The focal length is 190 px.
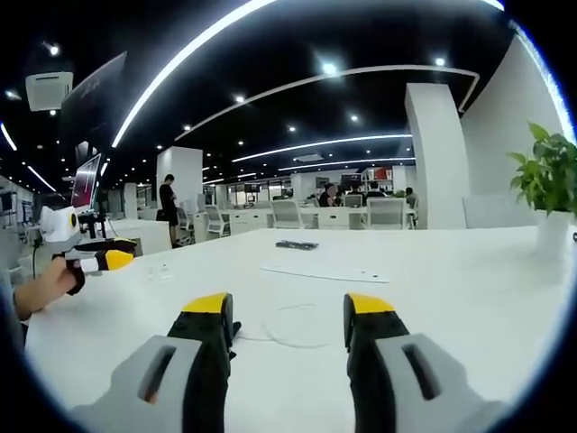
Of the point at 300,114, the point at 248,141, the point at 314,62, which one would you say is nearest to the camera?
the point at 314,62

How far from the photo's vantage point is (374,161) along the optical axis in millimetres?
4386

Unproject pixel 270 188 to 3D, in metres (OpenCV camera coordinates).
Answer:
(-0.431, -0.671, 4.869)

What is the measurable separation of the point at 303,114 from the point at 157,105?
301.9cm

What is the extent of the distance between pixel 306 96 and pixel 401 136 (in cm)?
263.7

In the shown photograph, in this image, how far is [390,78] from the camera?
211.7 centimetres

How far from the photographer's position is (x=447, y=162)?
5.478ft

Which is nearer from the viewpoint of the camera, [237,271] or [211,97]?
[237,271]

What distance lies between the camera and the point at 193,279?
0.379m

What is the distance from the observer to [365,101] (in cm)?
294.3

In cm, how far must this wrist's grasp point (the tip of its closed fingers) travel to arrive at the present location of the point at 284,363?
10.1

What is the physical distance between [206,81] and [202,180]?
299.6 cm

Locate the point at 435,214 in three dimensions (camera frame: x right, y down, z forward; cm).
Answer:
(182.1, 0.2, 181.7)

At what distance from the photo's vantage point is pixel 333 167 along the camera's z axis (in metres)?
4.776

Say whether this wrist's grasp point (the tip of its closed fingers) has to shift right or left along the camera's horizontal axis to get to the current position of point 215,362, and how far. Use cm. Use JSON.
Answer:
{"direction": "left", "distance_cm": 3.8}

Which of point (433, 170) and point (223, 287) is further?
point (433, 170)

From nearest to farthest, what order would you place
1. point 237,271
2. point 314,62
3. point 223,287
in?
point 223,287, point 237,271, point 314,62

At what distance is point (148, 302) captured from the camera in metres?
0.245

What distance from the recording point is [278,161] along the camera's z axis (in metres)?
4.763

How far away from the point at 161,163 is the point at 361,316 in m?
5.755

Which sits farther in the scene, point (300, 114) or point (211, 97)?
point (300, 114)

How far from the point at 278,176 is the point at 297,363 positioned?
190.09 inches

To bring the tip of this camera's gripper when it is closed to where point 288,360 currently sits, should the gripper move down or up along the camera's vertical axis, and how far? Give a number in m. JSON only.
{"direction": "down", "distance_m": 0.097}

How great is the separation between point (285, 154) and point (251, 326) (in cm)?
477.6

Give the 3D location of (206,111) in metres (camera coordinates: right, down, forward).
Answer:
(-1.627, -2.071, 3.186)

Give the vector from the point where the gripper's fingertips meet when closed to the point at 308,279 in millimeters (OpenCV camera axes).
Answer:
(33, 80, 251)

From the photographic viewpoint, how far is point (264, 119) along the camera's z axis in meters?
3.818
